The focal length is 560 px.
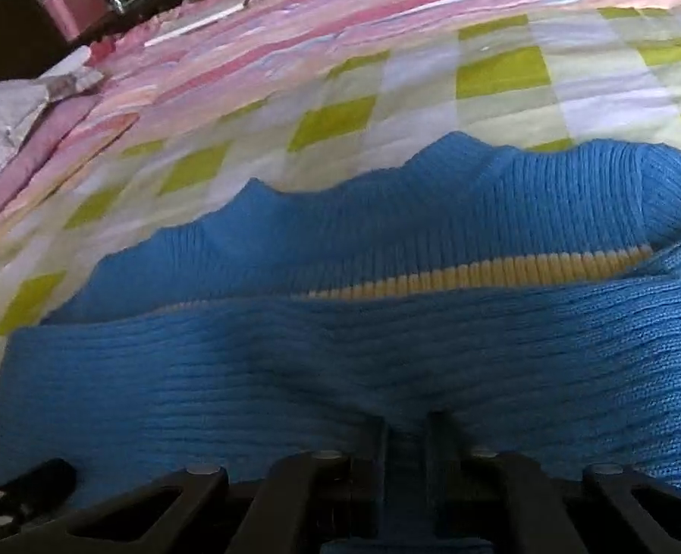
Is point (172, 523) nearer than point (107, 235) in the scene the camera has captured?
Yes

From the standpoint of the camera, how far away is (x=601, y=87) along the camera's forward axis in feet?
0.908

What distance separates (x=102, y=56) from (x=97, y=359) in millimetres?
1174

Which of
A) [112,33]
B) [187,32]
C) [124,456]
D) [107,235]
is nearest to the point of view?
[124,456]

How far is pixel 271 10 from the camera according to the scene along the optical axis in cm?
80.9

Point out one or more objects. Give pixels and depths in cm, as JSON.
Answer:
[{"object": "sweater", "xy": [378, 360], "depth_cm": 17.3}]

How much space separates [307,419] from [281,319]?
0.122 ft

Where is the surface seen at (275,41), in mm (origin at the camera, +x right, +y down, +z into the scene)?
(-86, -292, 662)

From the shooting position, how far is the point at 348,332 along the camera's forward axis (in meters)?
0.182

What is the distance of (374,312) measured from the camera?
18.2 cm

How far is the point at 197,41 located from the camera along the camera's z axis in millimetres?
895

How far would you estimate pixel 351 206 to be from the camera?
26.4 centimetres

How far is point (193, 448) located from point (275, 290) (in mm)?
84

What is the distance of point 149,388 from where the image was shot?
216mm

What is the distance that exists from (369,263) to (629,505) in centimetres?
17.3

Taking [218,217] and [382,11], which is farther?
[382,11]

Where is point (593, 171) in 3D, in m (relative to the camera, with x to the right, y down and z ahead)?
(0.103, -0.045, 0.215)

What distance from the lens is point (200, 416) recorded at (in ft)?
0.638
